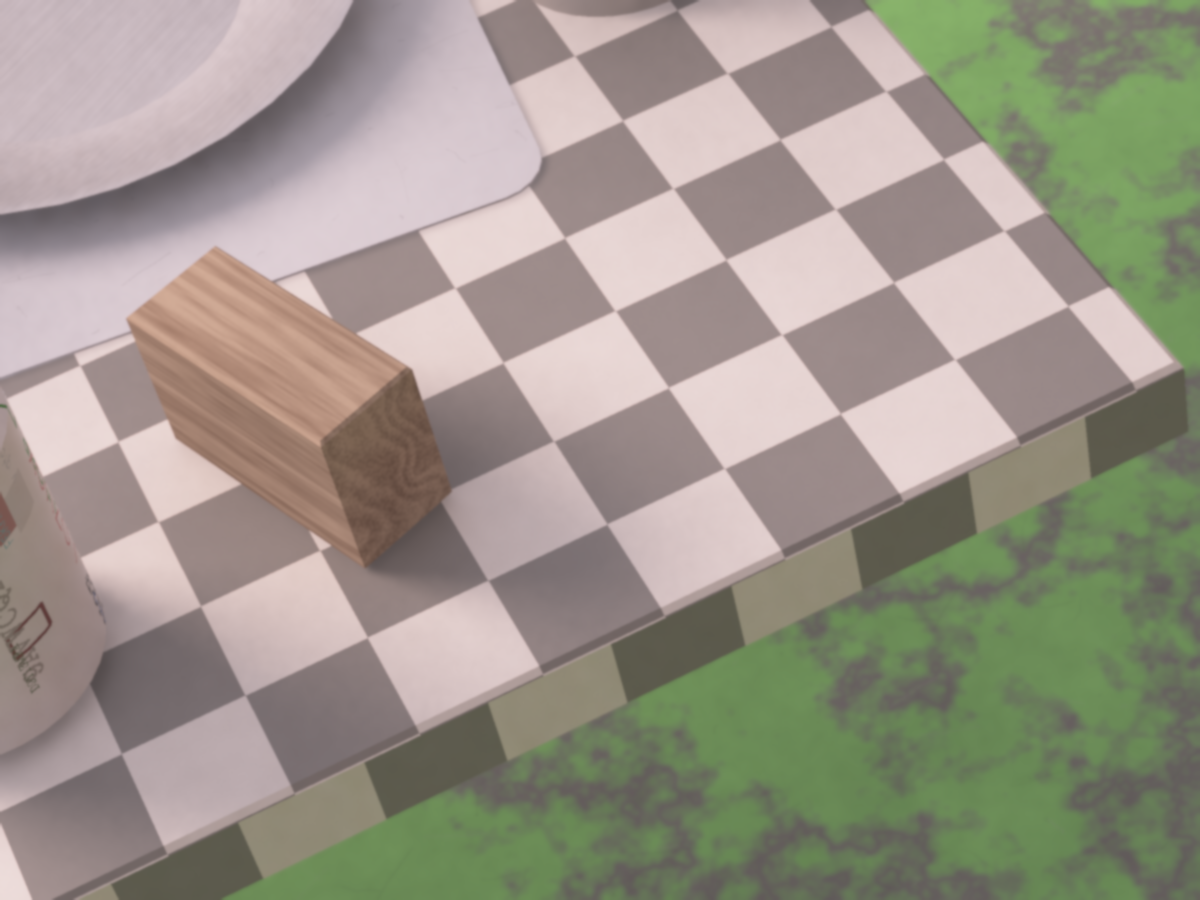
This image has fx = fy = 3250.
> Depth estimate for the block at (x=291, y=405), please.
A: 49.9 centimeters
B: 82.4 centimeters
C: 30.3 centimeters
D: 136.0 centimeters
B
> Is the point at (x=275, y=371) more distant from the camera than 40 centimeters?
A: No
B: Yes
B
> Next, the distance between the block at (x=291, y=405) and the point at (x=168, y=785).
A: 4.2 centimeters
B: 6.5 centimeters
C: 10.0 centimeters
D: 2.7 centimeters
C
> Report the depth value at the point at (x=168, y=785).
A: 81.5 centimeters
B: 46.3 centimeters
A
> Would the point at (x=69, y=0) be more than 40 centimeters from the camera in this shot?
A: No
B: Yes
B
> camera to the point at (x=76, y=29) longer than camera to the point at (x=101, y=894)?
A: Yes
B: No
A
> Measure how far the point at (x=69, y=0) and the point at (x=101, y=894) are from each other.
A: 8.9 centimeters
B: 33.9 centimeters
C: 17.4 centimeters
B
